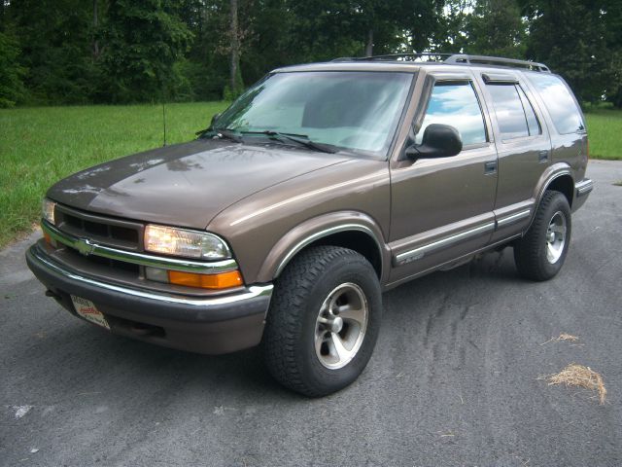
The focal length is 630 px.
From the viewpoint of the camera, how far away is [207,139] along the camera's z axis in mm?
4406

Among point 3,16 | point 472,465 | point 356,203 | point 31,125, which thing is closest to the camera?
point 472,465

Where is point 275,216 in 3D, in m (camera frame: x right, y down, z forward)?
(-0.18, -0.08, 3.10)

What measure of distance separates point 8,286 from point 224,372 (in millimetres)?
2465

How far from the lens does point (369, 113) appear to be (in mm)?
4020

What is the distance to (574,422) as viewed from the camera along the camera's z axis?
10.5 ft

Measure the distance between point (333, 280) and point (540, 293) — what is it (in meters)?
2.74

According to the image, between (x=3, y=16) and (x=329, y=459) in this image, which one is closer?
(x=329, y=459)

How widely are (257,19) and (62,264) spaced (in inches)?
2363

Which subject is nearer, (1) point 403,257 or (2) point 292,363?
(2) point 292,363

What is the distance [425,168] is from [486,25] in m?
65.9

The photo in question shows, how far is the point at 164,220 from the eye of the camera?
2.99 metres

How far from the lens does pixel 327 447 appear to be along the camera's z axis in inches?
117

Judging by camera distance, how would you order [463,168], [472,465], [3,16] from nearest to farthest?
[472,465]
[463,168]
[3,16]

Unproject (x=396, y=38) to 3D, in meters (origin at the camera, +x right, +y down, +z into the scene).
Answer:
(6.95, -15.93, 51.25)

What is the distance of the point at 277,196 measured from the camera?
317 centimetres

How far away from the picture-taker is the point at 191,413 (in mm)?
3232

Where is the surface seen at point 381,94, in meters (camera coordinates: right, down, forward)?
(0.46, -0.90, 4.09)

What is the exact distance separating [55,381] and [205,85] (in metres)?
50.7

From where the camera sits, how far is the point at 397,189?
3779 millimetres

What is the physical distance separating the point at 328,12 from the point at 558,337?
150 feet

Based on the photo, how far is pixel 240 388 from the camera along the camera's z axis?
3.50 meters

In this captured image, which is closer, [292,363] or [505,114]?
[292,363]
